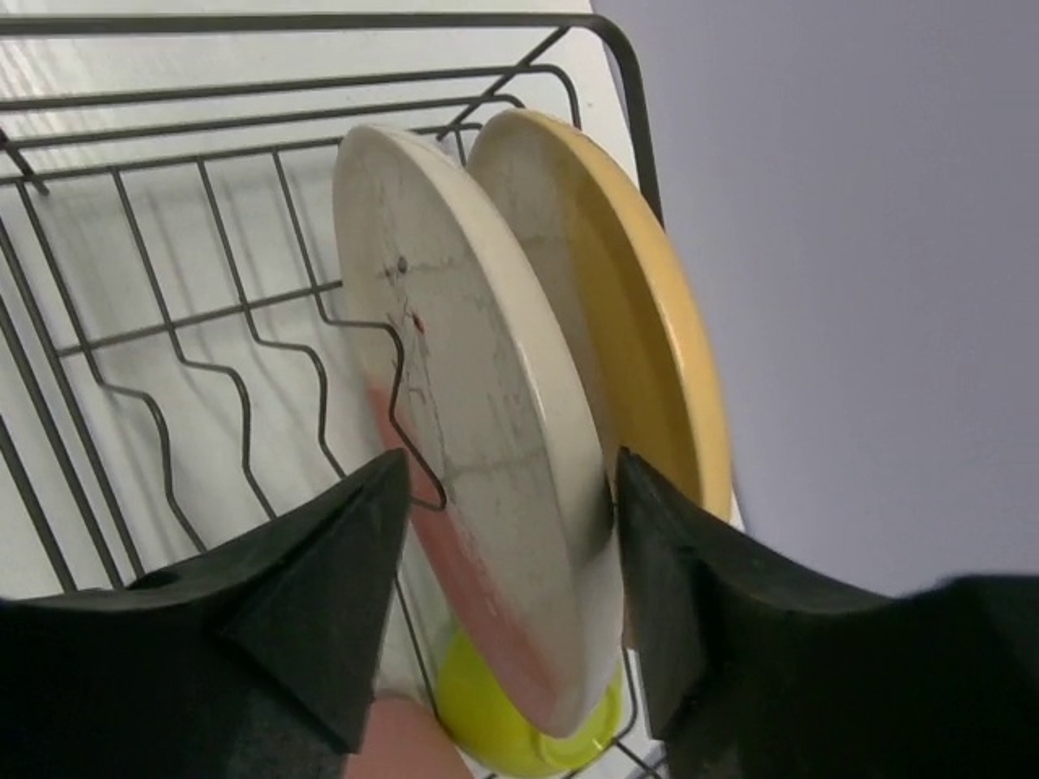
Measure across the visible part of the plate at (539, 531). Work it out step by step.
Real size ≈ 16.8 cm
Edges: (397, 130), (580, 723)
Size in pixels = √((580 − 397)² + (723 − 130)²) = 621 px
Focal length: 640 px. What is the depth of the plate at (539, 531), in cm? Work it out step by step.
Distance from the camera = focal length × real size ÷ size in pixels = 640 × 16.8 ÷ 621 = 17.3 cm
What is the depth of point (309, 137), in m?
0.298
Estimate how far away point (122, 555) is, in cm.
27.5
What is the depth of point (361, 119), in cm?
31.0
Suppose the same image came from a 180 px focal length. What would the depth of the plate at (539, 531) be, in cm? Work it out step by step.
Distance from the camera = focal length × real size ÷ size in pixels = 180 × 16.8 ÷ 621 = 4.9 cm
